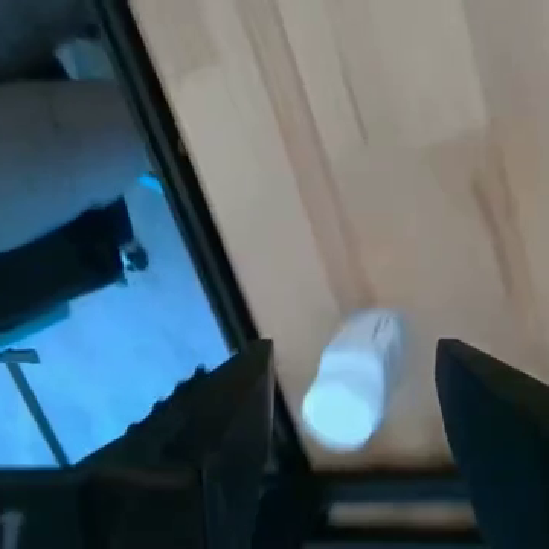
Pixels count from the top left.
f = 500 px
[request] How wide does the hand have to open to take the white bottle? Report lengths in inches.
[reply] 1.6 inches
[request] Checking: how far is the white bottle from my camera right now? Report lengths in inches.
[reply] 10.0 inches
